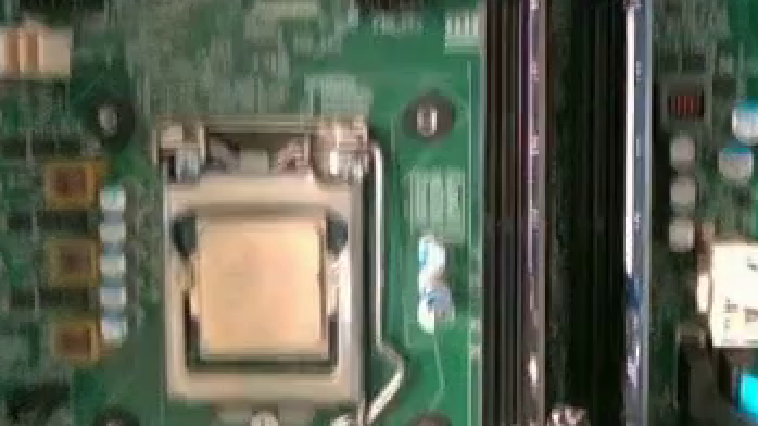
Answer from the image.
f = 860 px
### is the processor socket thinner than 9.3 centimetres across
yep

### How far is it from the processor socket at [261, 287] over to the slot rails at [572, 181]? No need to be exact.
~8 centimetres

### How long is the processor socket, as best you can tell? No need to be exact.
~7 centimetres

